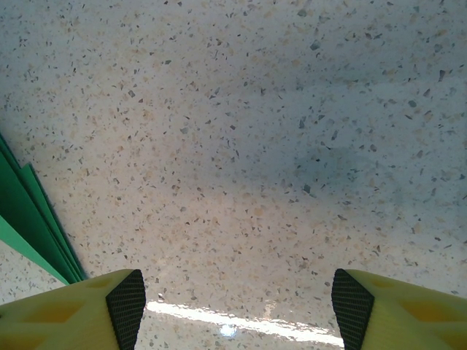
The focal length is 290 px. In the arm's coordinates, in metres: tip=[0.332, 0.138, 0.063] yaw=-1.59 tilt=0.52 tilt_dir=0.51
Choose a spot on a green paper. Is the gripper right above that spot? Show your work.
Green paper: at (9, 235)
Spot straight below the gripper: (268, 243)
Gap right in the image: about -0.178 m
Gap up in the image: about -0.005 m (as if seen from straight overhead; perspective puts the point's pixel above the landing spot)
Image right, in the arm's axes = (cos(yaw), sin(yaw)) = (cos(-1.59), sin(-1.59)) = (-0.019, -1.000)
Image up, in the arm's axes = (-sin(yaw), cos(yaw)) = (1.000, -0.019)
Move = gap right * image right + gap up * image up = -0.178 * (-0.019, -1.000) + (-0.005) * (1.000, -0.019) = (-0.002, 0.178) m
Goal = tip + move = (0.332, 0.138) + (-0.002, 0.178) = (0.330, 0.316) m
Length of the move = sqrt((-0.002)^2 + 0.178^2) = 0.178 m
Lined up (within 0.02 m)? 0.178 >= 0.02, so no
